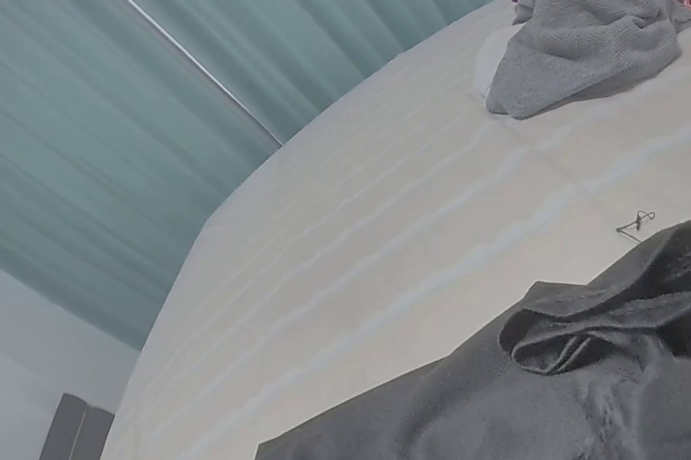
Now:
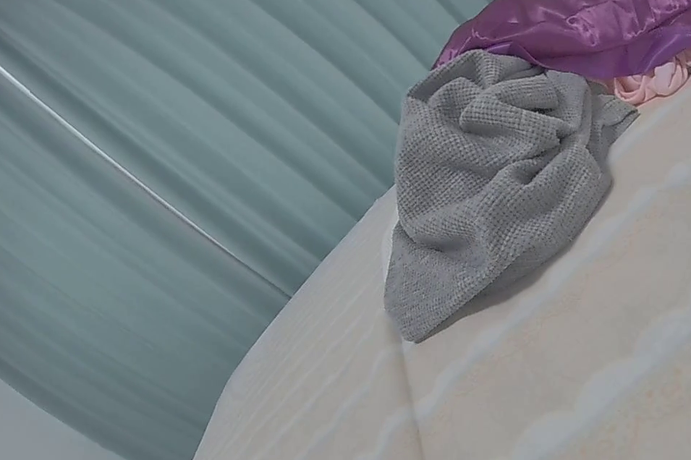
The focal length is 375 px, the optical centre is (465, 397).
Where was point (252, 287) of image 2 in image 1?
[241, 131]
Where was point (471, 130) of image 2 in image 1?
out of view
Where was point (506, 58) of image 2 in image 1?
out of view
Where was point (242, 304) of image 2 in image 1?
[227, 147]
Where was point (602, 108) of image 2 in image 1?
[675, 8]
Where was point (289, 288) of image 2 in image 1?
[282, 133]
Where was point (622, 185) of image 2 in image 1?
[688, 54]
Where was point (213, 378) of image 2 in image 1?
[182, 227]
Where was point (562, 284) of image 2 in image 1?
[653, 90]
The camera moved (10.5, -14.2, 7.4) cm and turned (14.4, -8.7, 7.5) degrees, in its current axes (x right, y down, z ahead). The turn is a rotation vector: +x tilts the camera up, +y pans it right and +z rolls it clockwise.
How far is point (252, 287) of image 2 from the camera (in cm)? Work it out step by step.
Match in image 1: (241, 131)
Lens distortion: too large to triangulate
Depth ~ 142.1 cm
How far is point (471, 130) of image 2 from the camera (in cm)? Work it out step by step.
Match in image 1: out of view, so can't triangulate
Depth ~ 19.0 cm
